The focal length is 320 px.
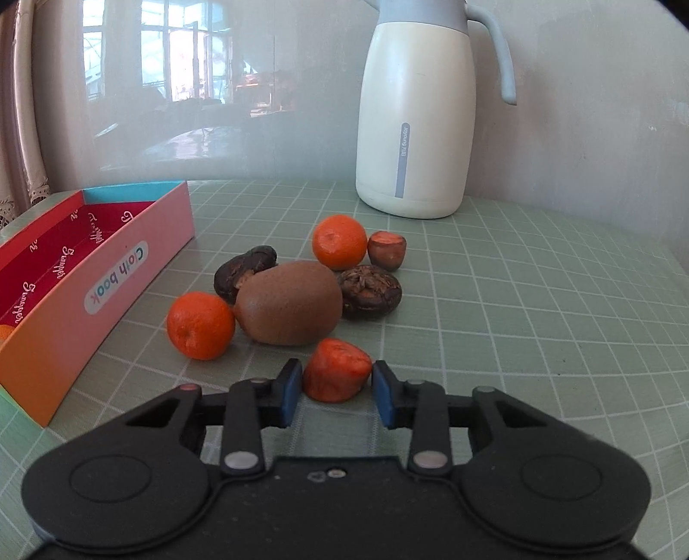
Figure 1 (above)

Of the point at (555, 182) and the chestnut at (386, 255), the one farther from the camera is the point at (555, 182).
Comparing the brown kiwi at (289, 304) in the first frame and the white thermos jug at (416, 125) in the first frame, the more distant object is the white thermos jug.
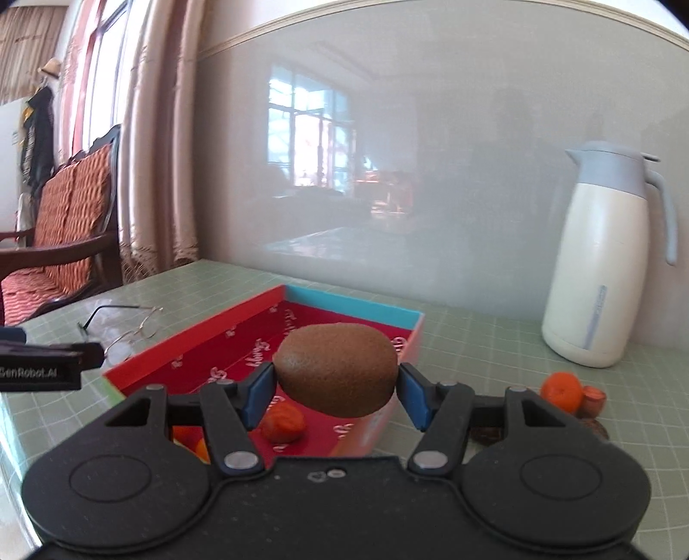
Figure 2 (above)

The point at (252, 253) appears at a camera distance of 26.2 inches.
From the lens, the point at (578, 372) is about 11.0 inches away.
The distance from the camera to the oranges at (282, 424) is 7.9 inches.
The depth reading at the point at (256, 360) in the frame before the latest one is 6.7 inches.
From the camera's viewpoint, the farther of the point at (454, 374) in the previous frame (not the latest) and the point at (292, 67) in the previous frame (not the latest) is the point at (292, 67) in the previous frame (not the latest).
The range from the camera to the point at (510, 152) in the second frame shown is 14.9 inches.
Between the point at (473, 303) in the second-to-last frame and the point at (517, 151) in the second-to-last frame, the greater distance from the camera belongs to the point at (517, 151) in the second-to-last frame.
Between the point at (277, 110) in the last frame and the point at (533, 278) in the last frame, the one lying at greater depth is the point at (277, 110) in the last frame.
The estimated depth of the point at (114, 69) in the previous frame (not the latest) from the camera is 14.1 inches.
